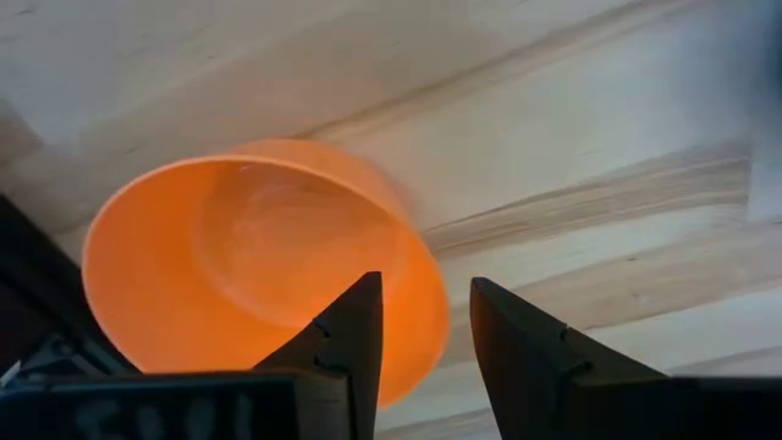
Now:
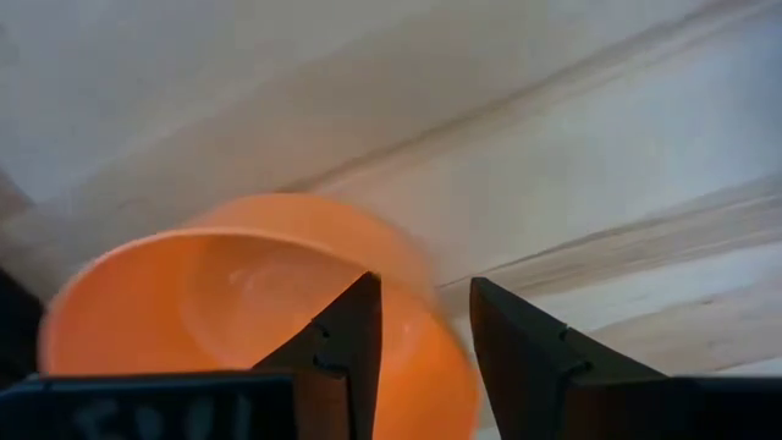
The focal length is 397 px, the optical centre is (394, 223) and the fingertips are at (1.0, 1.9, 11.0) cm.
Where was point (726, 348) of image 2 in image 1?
[648, 299]
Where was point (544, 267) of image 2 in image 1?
[496, 222]
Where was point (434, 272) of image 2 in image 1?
[418, 218]
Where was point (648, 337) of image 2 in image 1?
[582, 288]
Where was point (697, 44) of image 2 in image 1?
[638, 29]
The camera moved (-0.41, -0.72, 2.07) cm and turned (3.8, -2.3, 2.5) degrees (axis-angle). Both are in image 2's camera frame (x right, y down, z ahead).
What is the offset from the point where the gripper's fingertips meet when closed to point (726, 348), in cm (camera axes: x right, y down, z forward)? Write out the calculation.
Match in image 1: (648, 299)
Lens distortion: small
Corrected for the turn = (648, 299) rotated by (-3.8, 2.3, -2.5) degrees = (679, 317)
Shift in x = 679 − 726 = -47 px
Pixels from centre = 679 − 394 = 285 px
Depth = (focal length × move right − pixels from centre × move ahead) ÷ shift = (397 × (-0.41) − 285 × 2.07) ÷ (-47) = (-162.77 − 589.95) ÷ (-47) = -752.72 ÷ (-47) = 16.0 cm
Right of the camera ≈ 13.6 cm
Down from the camera ≈ 5.1 cm
From the fingertips = (right, down, depth) − fingertips = (13.6, 5.1, 16.0) − (1.0, 1.9, 11.0) = (12.6, 3.2, 5.0) cm
Is that point where the fingertips would close? no
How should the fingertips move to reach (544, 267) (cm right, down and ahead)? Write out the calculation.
Match in image 1: (496, 222)
Lens distortion: small
Corrected for the turn = (496, 222) rotated by (-3.8, 2.3, -2.5) degrees = (514, 244)
Shift in x = 514 − 544 = -30 px
Pixels from centre = 514 − 394 = 120 px
Depth = (focal length × move right − pixels from centre × move ahead) ÷ shift = (397 × (-0.41) − 120 × 2.07) ÷ (-30) = (-162.77 − 248.4) ÷ (-30) = -411.17 ÷ (-30) = 13.7 cm
Right of the camera = (x − centre x) × depth ÷ focal length = (544 − 394) × 13.7 ÷ 397 = 5.2 cm
Down from the camera = (y − centre y) × depth ÷ focal length = (267 − 223) × 13.7 ÷ 397 = 1.5 cm
From the fingertips = (right, down, depth) − fingertips = (5.2, 1.5, 13.7) − (1.0, 1.9, 11.0) = (4.2, -0.4, 2.7) cm
Is that point where the fingertips would close? no
